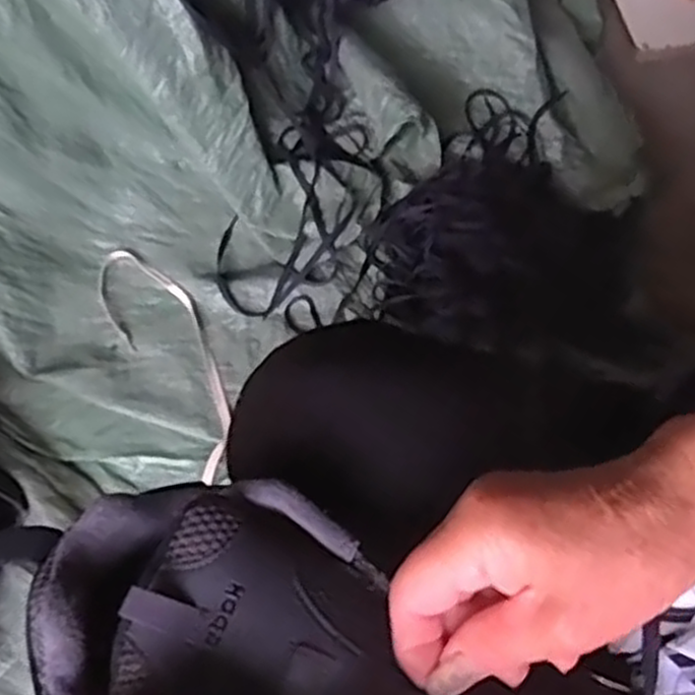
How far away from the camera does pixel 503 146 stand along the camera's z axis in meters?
0.928

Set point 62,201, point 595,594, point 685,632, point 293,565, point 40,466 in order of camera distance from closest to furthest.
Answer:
point 595,594, point 293,565, point 685,632, point 40,466, point 62,201

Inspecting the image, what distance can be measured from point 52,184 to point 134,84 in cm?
13.9

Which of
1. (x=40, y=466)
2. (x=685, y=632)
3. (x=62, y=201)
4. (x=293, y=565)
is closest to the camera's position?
(x=293, y=565)

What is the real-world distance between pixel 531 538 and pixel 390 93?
0.683m

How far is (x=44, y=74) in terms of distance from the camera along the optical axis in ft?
2.529

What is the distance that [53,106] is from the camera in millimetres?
809

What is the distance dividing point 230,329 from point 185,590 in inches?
22.95

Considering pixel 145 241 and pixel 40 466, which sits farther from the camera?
pixel 145 241

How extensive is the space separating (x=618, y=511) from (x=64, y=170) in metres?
0.746

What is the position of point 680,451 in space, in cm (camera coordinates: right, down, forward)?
(11.6, 3.6, 25.7)

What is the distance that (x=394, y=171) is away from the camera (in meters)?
0.910

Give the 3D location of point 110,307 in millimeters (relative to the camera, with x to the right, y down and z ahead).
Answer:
(-243, -40, 867)

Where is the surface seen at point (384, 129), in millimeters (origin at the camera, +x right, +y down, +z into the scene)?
(44, -235, 859)

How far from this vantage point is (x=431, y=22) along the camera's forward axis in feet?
3.097

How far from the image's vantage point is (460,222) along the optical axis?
791 millimetres

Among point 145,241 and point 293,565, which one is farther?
point 145,241

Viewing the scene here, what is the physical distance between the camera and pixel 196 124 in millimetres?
812

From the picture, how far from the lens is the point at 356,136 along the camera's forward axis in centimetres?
91.3

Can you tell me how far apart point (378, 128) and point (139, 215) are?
27.8 cm

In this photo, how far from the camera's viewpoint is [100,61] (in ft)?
2.563

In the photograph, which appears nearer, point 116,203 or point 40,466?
point 40,466

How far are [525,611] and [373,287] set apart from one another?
608mm
